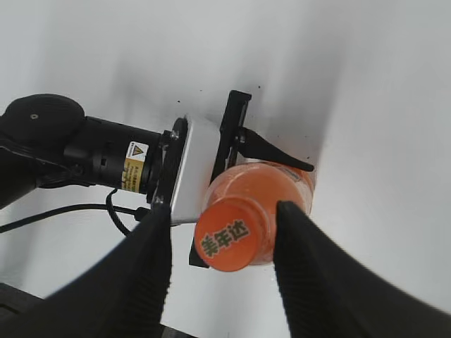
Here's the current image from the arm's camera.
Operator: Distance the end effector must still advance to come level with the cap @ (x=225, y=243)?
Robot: approx. 1.4 centimeters
